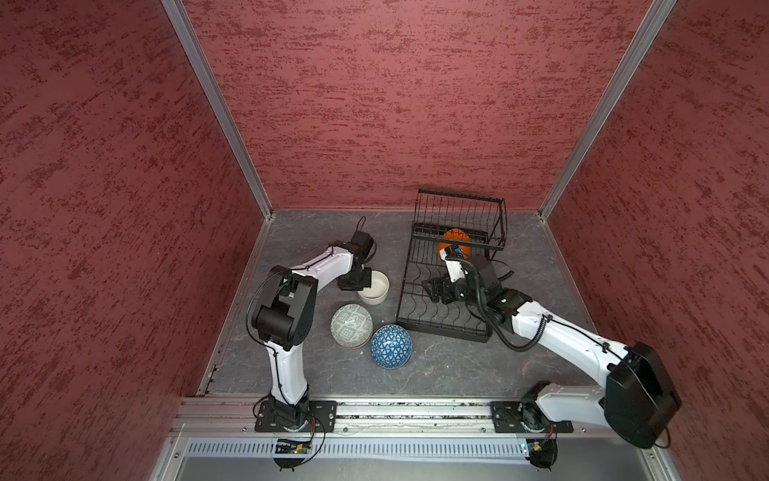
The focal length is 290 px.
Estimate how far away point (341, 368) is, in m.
0.830
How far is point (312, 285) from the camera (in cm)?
51.9
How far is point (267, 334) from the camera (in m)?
0.545
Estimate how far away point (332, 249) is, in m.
0.684
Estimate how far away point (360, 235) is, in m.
0.826
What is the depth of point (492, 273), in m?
0.632
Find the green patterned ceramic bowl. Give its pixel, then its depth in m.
(352, 325), 0.870 m
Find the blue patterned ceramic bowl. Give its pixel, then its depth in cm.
(391, 346), 84.5 cm
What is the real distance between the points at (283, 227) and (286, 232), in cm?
2.7
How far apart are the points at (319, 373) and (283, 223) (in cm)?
63.4
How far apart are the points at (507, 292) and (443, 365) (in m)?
0.339
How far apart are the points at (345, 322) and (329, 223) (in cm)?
46.2
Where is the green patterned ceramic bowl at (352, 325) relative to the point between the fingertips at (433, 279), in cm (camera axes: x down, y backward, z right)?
14.4, -2.9, -23.9
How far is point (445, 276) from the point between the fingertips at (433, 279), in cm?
8.5
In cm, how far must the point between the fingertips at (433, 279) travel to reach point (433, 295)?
9.8
